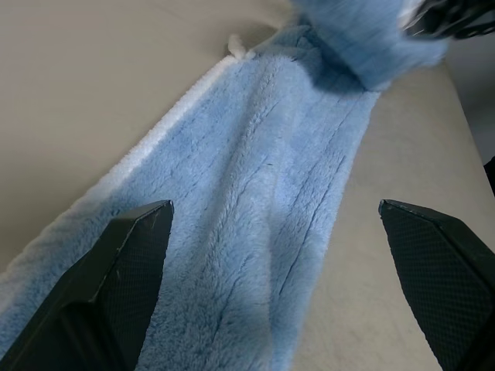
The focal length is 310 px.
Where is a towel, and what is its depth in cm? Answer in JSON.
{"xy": [251, 154], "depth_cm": 14.6}
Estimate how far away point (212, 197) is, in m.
0.133
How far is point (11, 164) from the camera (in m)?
0.123
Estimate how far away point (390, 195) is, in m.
0.186
